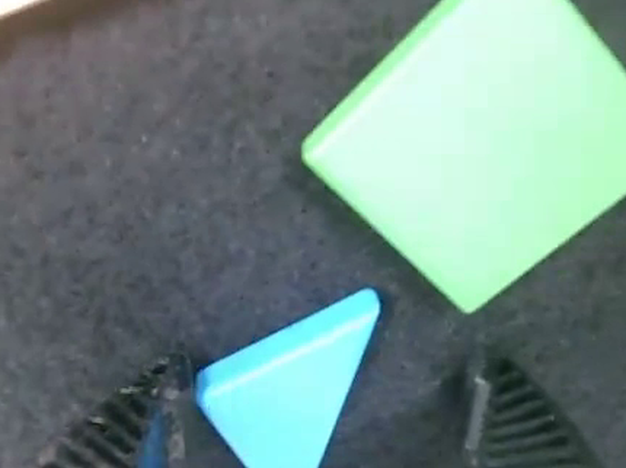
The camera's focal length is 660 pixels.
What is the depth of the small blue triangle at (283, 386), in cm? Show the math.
True size ≈ 2.3 cm
Endpoints: (217, 360), (341, 410)
Size in the image = √((341 − 217)² + (410 − 360)²) = 134 px
Distance = focal length × true size / size in the image = 660 × 2.3 / 134 = 11.3 cm
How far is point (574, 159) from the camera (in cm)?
8.9
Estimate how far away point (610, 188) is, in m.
0.091
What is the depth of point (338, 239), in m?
0.104
